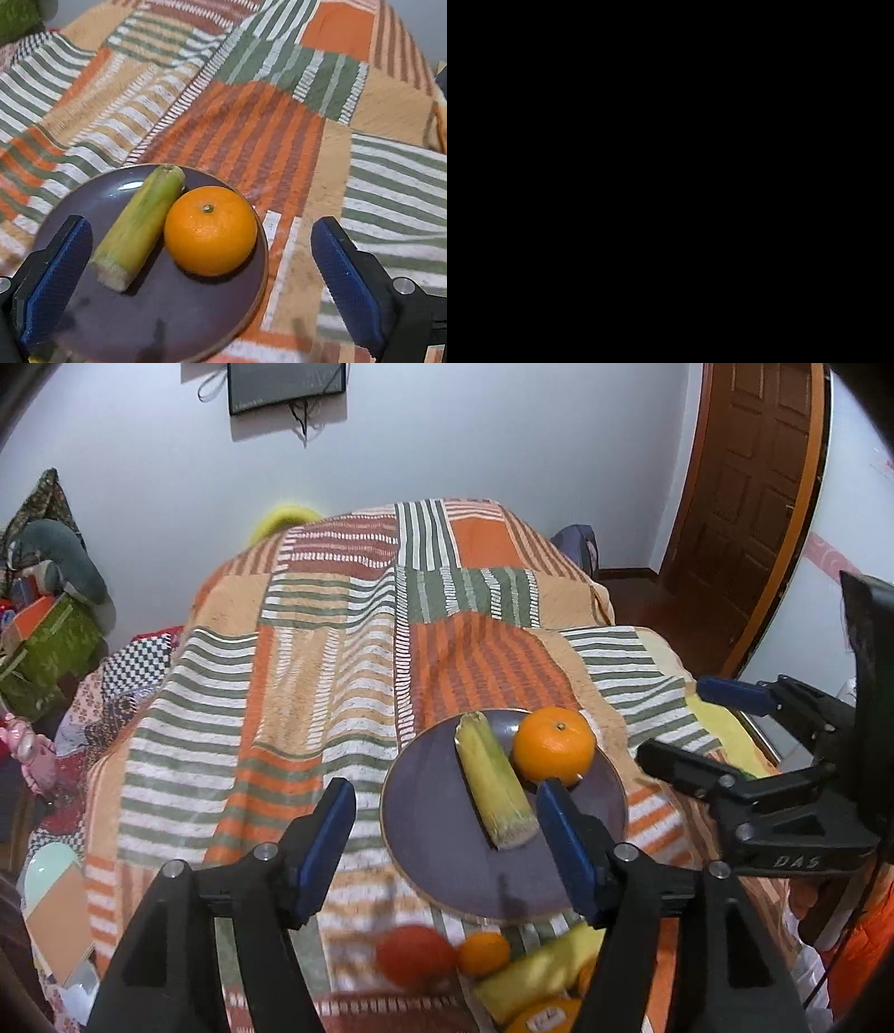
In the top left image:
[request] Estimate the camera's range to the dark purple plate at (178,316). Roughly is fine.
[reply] 21 cm, roughly.
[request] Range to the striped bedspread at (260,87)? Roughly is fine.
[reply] About 37 cm.
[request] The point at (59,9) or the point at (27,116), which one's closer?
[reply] Pretty sure it's the point at (27,116).
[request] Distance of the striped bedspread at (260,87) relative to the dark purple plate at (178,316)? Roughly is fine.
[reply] It's about 28 cm.
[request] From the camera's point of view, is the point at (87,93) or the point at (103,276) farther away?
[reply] The point at (87,93) lies farther out.
